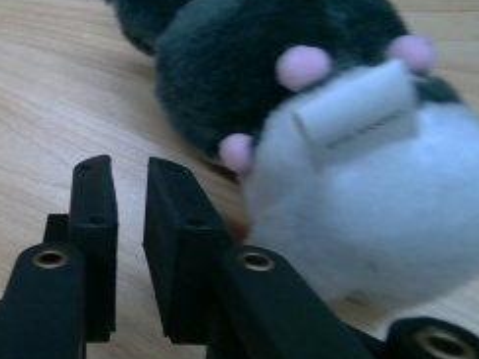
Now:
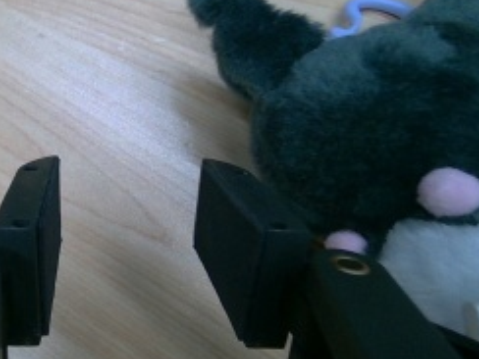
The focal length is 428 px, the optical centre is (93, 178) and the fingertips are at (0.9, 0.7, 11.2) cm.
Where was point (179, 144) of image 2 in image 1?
[106, 112]
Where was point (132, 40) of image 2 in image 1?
[64, 38]
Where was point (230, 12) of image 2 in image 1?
out of view
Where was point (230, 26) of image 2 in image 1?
out of view
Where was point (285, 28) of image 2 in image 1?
out of view
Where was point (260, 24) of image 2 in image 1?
out of view
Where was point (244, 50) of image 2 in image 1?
[135, 5]
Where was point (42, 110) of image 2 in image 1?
out of view
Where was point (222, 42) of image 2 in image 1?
[120, 4]
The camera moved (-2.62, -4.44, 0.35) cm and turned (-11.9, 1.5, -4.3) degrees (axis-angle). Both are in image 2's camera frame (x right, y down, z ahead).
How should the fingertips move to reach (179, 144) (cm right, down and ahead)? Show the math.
Match in image 1: (106, 112)
Lens distortion: small
Corrected for the turn = (106, 112) rotated by (11.9, -1.5, 4.3) degrees = (104, 18)
Disparity in y = 18 - 144 = -126 px
Pixels from centre = 18 - 178 = -160 px
Depth = (focal length × move down - pixels from centre × move ahead) / disparity = (428 × (-4.44) - (-160) × 0.35) / (-126) = (-1900.32 - (-56)) / (-126) = -1844.32 / (-126) = 14.6 cm
Right of the camera = (x - centre x) × depth / focal length = (179 - 93) × 14.6 / 428 = 2.9 cm
Down from the camera = (y - centre y) × depth / focal length = (144 - 178) × 14.6 / 428 = -1.2 cm
From the fingertips = (right, down, depth) - fingertips = (2.9, -1.2, 14.6) - (0.9, 0.7, 11.2) = (2.0, -1.9, 3.4) cm
Between the fingers? no
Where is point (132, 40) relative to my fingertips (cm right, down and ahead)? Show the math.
Match in image 1: (64, 38)
Lens distortion: small
Corrected for the turn = (64, 38) rotated by (11.9, -1.5, 4.3) degrees = (65, -72)
Disparity in y = -72 - 40 = -112 px
Pixels from centre = -72 - 178 = -250 px
Depth = (focal length × move down - pixels from centre × move ahead) / disparity = (428 × (-4.44) - (-250) × 0.35) / (-112) = (-1900.32 - (-87.5)) / (-112) = -1812.82 / (-112) = 16.2 cm
Right of the camera = (x - centre x) × depth / focal length = (132 - 93) × 16.2 / 428 = 1.5 cm
Down from the camera = (y - centre y) × depth / focal length = (40 - 178) × 16.2 / 428 = -5.2 cm
From the fingertips = (right, down, depth) - fingertips = (1.5, -5.2, 16.2) - (0.9, 0.7, 11.2) = (0.6, -5.9, 5.0) cm
Between the fingers? no
